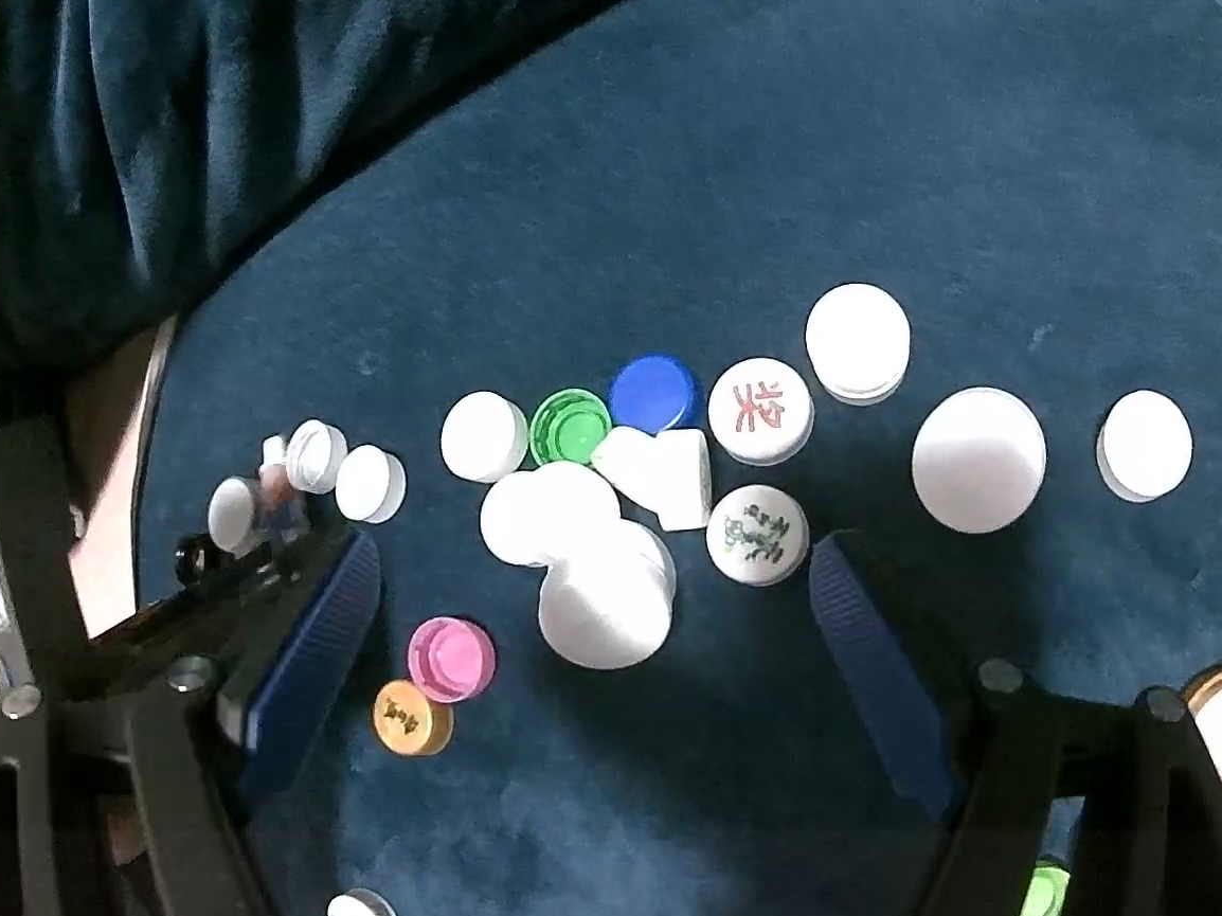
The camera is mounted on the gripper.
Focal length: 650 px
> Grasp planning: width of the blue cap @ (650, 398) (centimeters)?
Approximately 2.6cm.
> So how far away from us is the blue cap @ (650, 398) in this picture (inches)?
7.4in from the camera.
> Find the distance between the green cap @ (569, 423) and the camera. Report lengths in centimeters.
Looks like 19.8cm.
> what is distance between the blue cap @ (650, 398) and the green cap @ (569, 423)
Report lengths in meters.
I get 0.027m.
